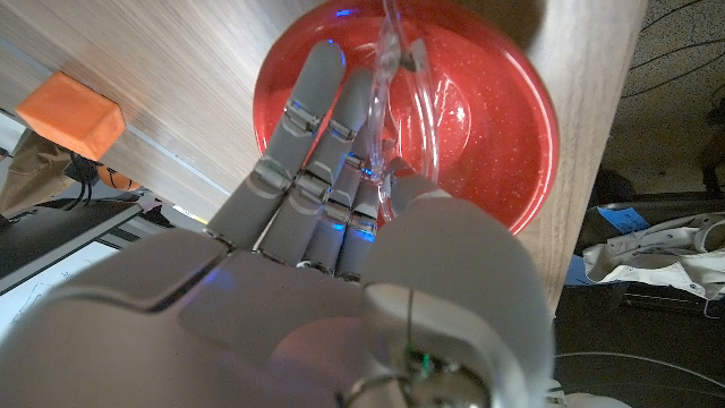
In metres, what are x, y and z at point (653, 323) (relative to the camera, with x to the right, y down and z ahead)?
(1.437, 0.510, 1.224)

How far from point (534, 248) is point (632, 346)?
4.951 ft

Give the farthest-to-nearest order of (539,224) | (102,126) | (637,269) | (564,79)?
(637,269) > (102,126) > (539,224) > (564,79)

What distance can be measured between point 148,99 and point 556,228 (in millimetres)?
427

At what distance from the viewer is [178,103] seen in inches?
9.96

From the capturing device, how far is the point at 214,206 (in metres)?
0.517

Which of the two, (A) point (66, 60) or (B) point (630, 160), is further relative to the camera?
(B) point (630, 160)

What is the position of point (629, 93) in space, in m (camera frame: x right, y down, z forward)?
(1.007, -0.399, 0.932)

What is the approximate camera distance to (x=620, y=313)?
1.283 metres

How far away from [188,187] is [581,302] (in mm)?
1841

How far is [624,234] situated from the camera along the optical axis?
87.7cm

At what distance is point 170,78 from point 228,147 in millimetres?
86

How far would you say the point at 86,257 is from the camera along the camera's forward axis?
5.013 feet

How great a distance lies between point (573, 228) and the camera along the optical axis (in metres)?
0.235

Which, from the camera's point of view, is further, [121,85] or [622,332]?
[622,332]

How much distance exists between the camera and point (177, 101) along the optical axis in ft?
0.821

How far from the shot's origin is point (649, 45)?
81.4cm

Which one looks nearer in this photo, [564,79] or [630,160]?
[564,79]

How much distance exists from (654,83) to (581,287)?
96.9 centimetres

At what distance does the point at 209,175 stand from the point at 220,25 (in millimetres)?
264

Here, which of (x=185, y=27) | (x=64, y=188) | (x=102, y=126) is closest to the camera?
(x=185, y=27)

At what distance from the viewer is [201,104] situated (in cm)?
24.4

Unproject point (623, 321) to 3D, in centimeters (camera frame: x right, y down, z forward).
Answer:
(133.3, 51.5, 126.0)
